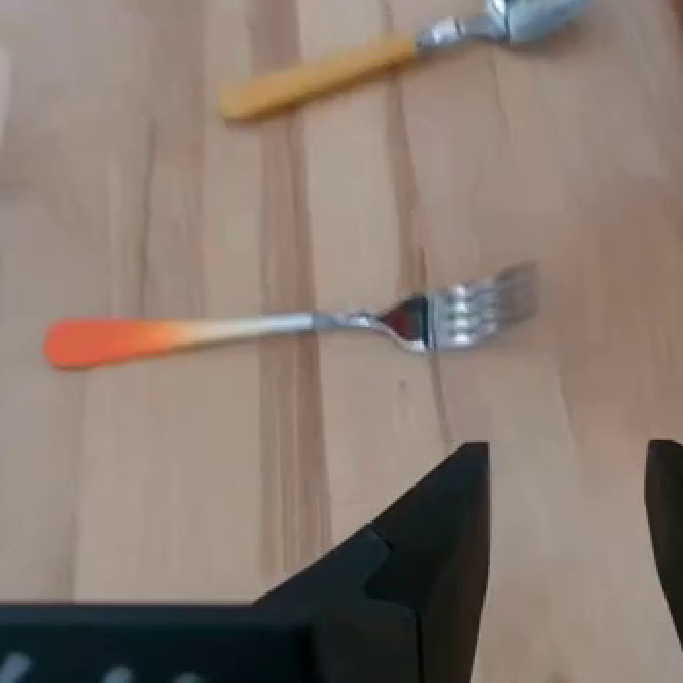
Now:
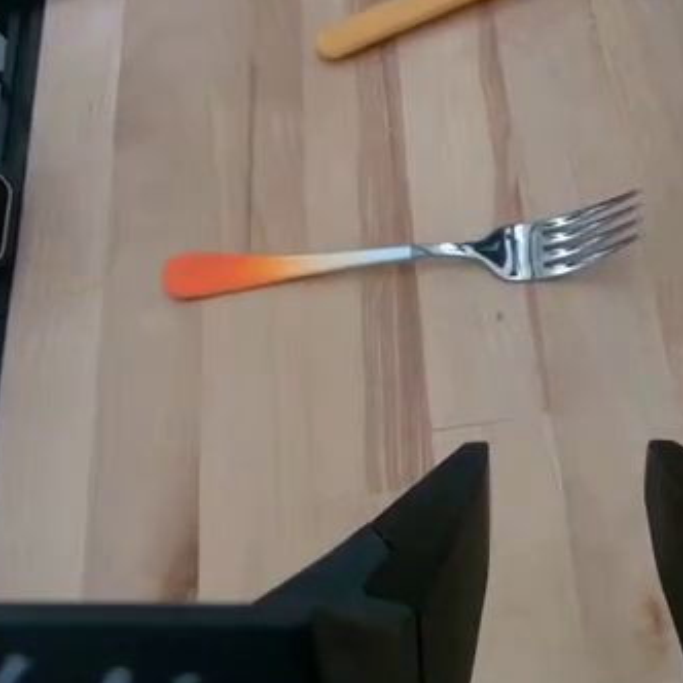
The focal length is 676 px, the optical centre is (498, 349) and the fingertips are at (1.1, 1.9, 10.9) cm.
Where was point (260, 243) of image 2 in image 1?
[154, 309]
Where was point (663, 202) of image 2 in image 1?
[564, 272]
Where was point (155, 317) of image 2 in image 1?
[33, 388]
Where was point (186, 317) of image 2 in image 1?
[68, 387]
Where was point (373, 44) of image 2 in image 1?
[279, 108]
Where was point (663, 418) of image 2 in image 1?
[567, 489]
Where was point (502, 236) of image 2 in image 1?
[405, 307]
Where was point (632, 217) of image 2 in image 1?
[535, 288]
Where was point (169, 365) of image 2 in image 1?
[47, 439]
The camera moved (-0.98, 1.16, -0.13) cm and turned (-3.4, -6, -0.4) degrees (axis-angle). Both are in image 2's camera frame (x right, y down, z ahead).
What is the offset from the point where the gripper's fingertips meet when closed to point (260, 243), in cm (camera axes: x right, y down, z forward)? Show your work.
In image 1: (154, 309)
Lens distortion: small
Corrected for the turn = (154, 309) rotated by (3.4, 6, 0.4) degrees = (238, 269)
Parallax in y = 269 − 243 = 26 px
Pixels from centre = 269 − 349 = -80 px
Depth = (focal length × move down − pixels from centre × move ahead) ÷ parallax = (676 × 1.16 − (-80) × (-0.13)) ÷ 26 = (784.16 − 10.4) ÷ 26 = 773.76 ÷ 26 = 29.8 cm
Right of the camera = (x − centre x) × depth ÷ focal length = (260 − 498) × 29.8 ÷ 676 = -10.5 cm
Down from the camera = (y − centre y) × depth ÷ focal length = (243 − 349) × 29.8 ÷ 676 = -4.7 cm
From the fingertips = (right, down, depth) − fingertips = (-10.5, -4.7, 29.8) − (1.1, 1.9, 10.9) = (-11.6, -6.6, 18.9) cm
Between the fingers? no
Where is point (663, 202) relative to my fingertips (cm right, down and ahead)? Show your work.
In image 1: (564, 272)
Lens distortion: small
Corrected for the turn = (564, 272) rotated by (3.4, 6, 0.4) degrees = (638, 230)
Parallax in y = 230 − 202 = 28 px
Pixels from centre = 230 − 349 = -119 px
Depth = (focal length × move down − pixels from centre × move ahead) ÷ parallax = (676 × 1.16 − (-119) × (-0.13)) ÷ 28 = (784.16 − 15.47) ÷ 28 = 768.69 ÷ 28 = 27.5 cm
Right of the camera = (x − centre x) × depth ÷ focal length = (663 − 498) × 27.5 ÷ 676 = 6.7 cm
Down from the camera = (y − centre y) × depth ÷ focal length = (202 − 349) × 27.5 ÷ 676 = -6.0 cm
From the fingertips = (right, down, depth) − fingertips = (6.7, -6.0, 27.5) − (1.1, 1.9, 10.9) = (5.6, -7.9, 16.6) cm
Between the fingers? no
